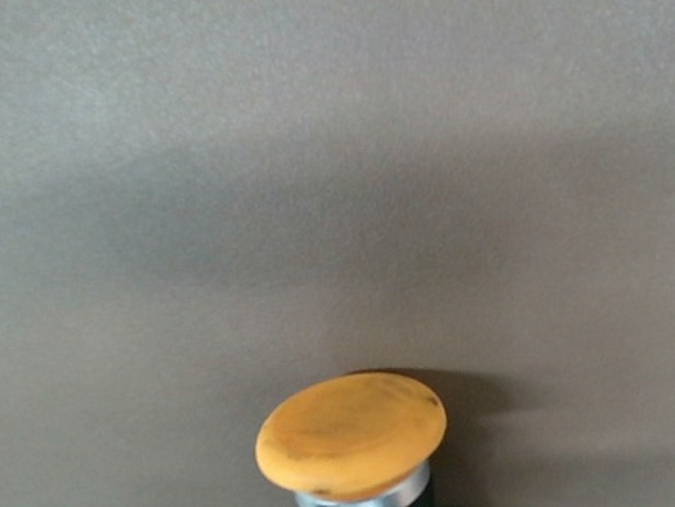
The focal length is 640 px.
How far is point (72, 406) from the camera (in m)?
0.17
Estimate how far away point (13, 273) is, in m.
0.15
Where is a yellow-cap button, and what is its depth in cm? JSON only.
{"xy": [350, 435], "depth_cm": 12.3}
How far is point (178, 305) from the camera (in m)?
0.15
